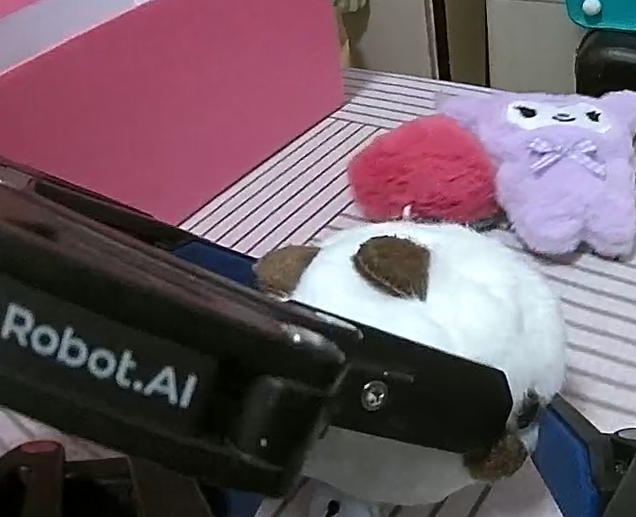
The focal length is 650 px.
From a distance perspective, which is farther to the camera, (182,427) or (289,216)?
(289,216)

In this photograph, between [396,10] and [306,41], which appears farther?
[396,10]

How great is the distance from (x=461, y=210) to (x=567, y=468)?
0.169 m

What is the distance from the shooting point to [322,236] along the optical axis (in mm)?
297

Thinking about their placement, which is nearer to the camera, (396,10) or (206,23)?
(206,23)

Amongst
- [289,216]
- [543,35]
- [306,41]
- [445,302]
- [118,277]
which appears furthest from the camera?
[543,35]

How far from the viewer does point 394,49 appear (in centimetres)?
132.6

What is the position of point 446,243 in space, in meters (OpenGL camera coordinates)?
(0.029, 0.003, -0.149)

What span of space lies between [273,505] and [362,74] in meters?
0.321

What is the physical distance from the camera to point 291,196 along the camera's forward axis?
0.328 metres

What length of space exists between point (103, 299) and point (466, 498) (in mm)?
147

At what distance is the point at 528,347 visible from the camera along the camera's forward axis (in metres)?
0.129

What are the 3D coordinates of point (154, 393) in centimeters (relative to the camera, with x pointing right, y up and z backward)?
(-1.8, -1.4, -6.7)

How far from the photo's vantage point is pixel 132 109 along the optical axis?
280mm

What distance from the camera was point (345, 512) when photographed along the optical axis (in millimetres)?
151

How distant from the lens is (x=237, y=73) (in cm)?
32.5

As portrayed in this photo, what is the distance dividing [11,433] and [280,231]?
0.492 ft

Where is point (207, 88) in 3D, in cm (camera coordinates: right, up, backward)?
(-5.5, 8.2, -31.1)

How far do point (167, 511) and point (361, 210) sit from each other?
225 millimetres

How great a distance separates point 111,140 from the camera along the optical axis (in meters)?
0.277

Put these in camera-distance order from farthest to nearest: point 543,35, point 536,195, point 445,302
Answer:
point 543,35 → point 536,195 → point 445,302

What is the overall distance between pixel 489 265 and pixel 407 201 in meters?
0.133

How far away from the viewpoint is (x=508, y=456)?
0.127 m
